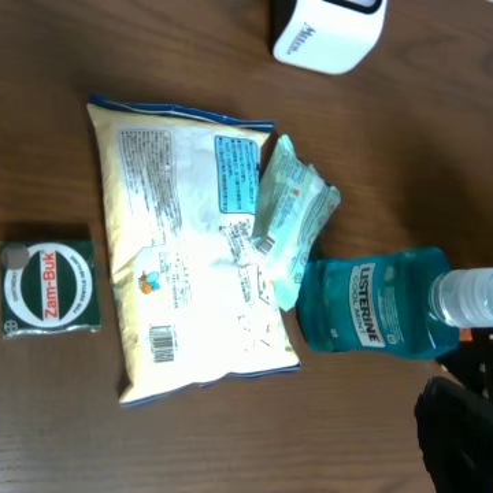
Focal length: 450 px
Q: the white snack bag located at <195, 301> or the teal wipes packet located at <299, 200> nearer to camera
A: the white snack bag
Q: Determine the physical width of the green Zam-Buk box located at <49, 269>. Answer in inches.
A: 2.3 in
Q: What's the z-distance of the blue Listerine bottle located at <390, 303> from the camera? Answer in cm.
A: 28.9 cm
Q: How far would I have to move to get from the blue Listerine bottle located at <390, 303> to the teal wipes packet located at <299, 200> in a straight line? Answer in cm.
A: 11.2 cm
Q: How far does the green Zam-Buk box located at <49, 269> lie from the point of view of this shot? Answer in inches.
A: 11.5 in
